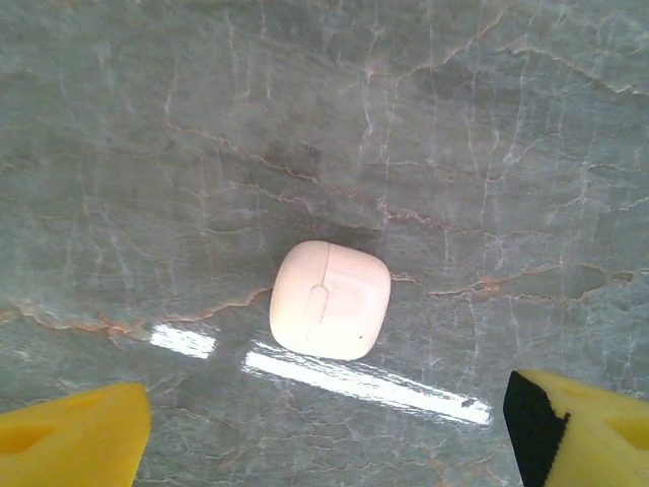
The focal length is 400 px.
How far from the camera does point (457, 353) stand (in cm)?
18.2

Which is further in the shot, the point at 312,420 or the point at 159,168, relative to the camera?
the point at 312,420

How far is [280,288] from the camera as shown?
15.0cm

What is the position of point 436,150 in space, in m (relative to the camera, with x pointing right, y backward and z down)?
(0.049, -0.165, -0.039)

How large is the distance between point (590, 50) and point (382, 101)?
0.298 ft

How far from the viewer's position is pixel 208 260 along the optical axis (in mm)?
164

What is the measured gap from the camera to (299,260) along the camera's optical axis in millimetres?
149

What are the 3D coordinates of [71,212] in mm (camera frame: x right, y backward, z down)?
(-98, -156, -13)

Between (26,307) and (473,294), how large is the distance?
18.8 cm

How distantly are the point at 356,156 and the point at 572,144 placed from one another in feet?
0.311

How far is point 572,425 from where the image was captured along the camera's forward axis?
66mm

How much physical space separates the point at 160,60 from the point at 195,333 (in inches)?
4.30

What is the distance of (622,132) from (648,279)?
0.070 meters

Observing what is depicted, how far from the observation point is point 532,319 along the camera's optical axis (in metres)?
0.183

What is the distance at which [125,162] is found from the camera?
6.10 inches

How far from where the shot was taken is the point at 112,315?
16.4cm

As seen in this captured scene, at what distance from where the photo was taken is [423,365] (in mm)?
181

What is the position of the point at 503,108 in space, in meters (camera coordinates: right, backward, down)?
(0.077, -0.165, -0.057)

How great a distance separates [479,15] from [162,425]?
217 mm
